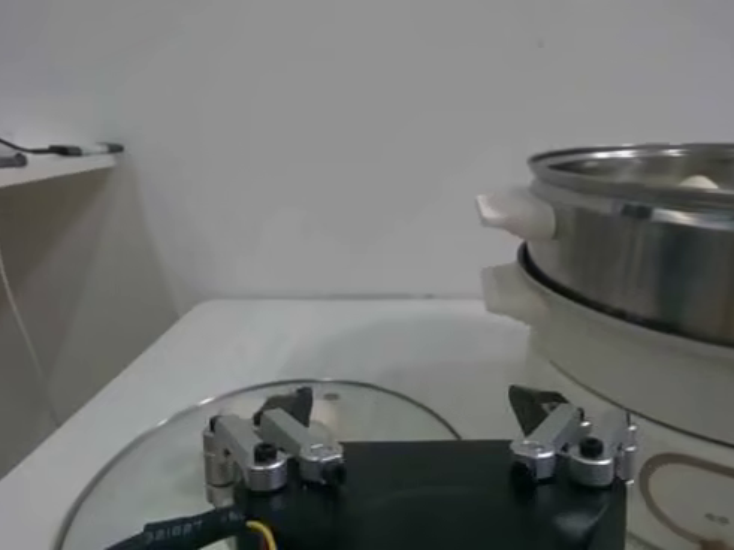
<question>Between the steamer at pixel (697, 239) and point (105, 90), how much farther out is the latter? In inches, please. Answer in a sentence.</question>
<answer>It's 16.8 in farther away.</answer>
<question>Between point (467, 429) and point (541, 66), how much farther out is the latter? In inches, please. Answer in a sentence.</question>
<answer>It's 6.5 in farther away.</answer>
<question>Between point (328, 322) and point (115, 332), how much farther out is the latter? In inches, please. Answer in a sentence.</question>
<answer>It's 5.5 in farther away.</answer>
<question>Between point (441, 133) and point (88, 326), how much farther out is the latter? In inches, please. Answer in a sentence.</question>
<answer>It's 6.0 in farther away.</answer>
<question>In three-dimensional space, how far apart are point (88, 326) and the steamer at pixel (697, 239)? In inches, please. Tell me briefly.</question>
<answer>roughly 31.8 in</answer>
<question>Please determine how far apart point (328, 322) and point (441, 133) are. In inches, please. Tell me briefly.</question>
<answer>Straight line: 11.0 in.</answer>
